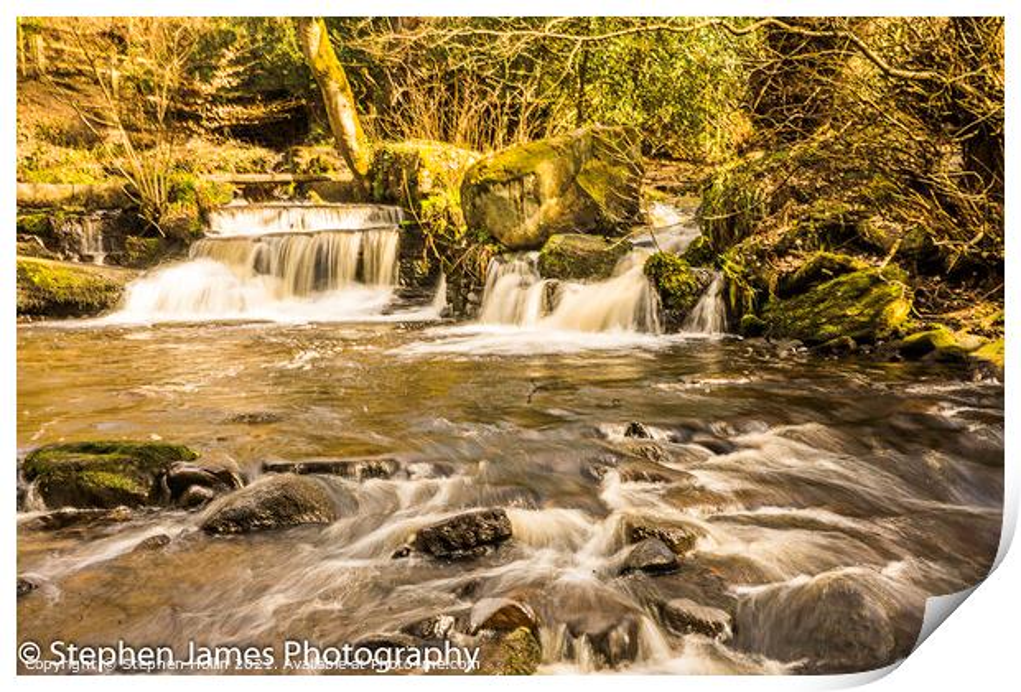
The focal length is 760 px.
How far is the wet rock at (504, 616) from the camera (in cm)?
249.6
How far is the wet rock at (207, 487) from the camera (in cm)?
296.1
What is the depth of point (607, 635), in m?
2.480
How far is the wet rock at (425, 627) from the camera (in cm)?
248.4
